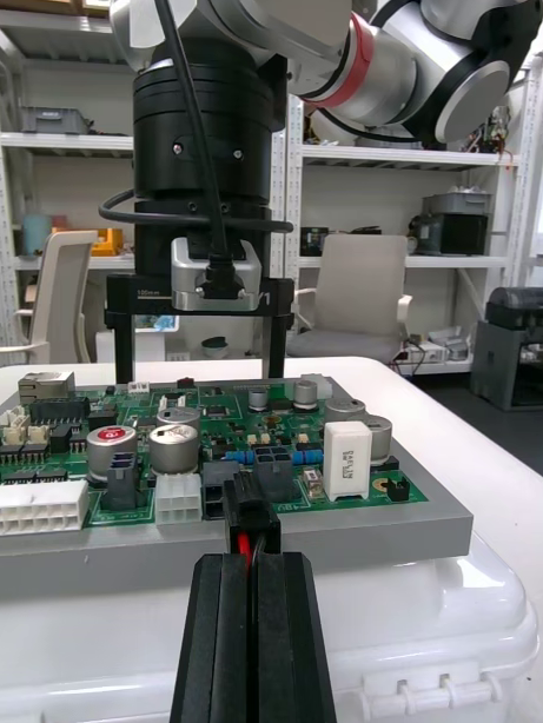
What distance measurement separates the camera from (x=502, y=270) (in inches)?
116.90

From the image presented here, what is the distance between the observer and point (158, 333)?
2.58 meters

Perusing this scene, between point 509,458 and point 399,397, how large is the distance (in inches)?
8.73

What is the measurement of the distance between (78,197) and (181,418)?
2862 millimetres

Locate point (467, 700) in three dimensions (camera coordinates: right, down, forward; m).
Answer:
(0.067, 0.117, 0.159)

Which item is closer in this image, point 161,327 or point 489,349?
point 161,327

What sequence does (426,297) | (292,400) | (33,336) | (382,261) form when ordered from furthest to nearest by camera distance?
(426,297)
(382,261)
(33,336)
(292,400)

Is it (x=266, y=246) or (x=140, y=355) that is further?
(x=140, y=355)

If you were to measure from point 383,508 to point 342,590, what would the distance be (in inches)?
1.29

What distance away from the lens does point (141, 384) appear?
0.28 m

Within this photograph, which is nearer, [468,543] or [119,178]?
[468,543]

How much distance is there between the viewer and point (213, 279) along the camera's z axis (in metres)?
0.19

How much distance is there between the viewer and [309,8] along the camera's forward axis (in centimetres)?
25.4

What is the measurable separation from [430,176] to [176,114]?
3266 millimetres

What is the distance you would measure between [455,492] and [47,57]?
3048mm

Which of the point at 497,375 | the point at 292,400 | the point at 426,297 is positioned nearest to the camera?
the point at 292,400

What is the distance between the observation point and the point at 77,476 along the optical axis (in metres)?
0.18

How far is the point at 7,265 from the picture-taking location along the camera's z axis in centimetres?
228.1

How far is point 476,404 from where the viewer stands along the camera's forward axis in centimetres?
288.9

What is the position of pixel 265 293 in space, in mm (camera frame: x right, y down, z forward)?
(-4, -41, 280)

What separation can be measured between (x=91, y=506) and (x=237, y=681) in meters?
0.10

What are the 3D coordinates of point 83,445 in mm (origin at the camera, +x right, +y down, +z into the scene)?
(-83, 37, 202)

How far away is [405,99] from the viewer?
15.45 inches
